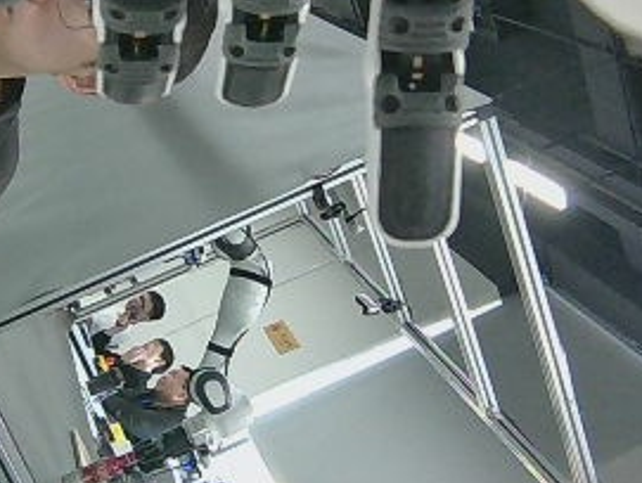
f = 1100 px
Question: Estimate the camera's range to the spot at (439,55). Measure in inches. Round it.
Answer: 8 inches

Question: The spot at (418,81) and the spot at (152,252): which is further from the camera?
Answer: the spot at (152,252)

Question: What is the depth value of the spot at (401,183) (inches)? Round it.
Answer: 9 inches

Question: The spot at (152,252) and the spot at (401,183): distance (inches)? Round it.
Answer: 81 inches

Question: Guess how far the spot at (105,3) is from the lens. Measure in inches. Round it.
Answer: 8 inches

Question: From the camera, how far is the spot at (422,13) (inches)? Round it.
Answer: 8 inches

